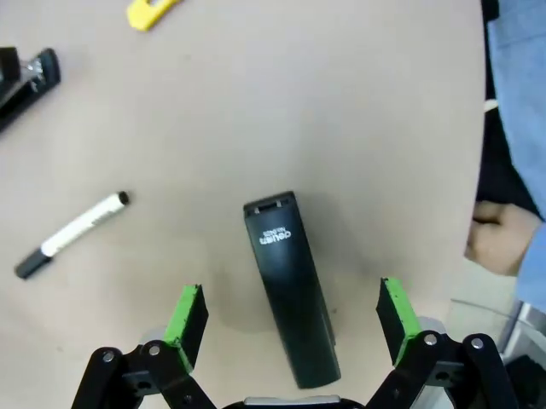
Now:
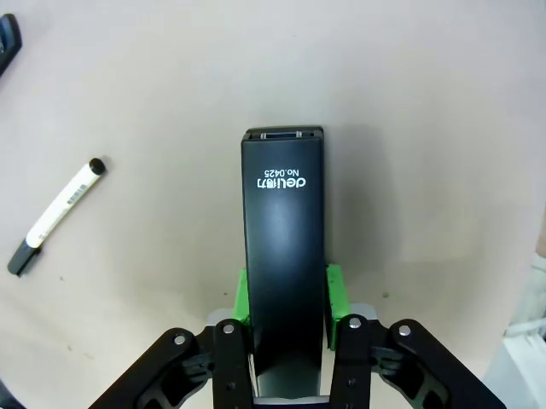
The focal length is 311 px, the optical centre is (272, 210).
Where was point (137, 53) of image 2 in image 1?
[168, 117]
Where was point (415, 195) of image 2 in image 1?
[357, 242]
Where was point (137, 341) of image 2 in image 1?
[130, 343]
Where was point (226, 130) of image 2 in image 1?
[229, 186]
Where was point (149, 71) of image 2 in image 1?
[176, 133]
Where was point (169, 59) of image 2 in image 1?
[193, 127]
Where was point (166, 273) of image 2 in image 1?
[167, 287]
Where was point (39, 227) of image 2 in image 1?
[58, 239]
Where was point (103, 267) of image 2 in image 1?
[112, 278]
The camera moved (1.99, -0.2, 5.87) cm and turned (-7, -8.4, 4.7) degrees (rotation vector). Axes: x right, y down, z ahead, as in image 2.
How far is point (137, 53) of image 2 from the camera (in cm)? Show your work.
Same point in image 1: (168, 117)
Lens distortion: too large to triangulate
Depth ≈ 12.7 cm
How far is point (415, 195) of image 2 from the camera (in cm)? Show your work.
Same point in image 1: (357, 242)
Lens distortion: too large to triangulate
Depth ≈ 13.7 cm
